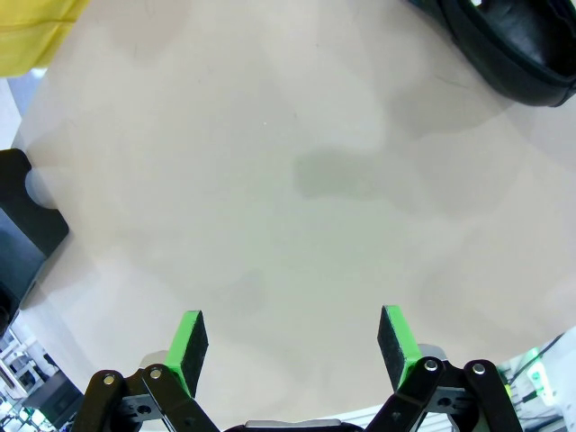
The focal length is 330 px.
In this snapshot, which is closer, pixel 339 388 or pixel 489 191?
pixel 489 191

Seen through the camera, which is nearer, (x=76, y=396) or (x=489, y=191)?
(x=489, y=191)

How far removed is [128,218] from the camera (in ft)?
1.15

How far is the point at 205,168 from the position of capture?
0.978ft

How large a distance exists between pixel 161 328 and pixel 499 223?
0.42m

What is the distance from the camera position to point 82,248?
40.2 centimetres

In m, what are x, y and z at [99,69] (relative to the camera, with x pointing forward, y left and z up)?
(0.288, 0.206, 0.168)

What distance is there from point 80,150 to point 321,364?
38.7 centimetres

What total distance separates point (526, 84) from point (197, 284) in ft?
1.18

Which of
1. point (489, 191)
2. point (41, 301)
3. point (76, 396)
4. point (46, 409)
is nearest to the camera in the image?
point (489, 191)

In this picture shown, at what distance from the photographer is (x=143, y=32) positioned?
26.0cm

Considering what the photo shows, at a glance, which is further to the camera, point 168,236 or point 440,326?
point 168,236

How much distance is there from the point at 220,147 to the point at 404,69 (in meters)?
0.17

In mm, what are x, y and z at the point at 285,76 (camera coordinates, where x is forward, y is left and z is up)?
(246, 2, 118)

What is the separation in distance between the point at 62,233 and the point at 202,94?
29.5 centimetres

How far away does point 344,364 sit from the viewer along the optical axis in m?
0.35

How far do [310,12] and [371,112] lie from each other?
9.5cm

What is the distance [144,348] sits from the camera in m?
0.45

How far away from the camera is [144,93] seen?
0.934ft

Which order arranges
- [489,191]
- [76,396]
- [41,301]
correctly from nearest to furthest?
[489,191] → [41,301] → [76,396]

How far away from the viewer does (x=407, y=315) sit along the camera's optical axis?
29.9 centimetres

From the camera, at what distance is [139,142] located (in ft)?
1.01

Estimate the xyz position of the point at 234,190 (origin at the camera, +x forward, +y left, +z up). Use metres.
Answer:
(0.299, 0.050, 0.030)
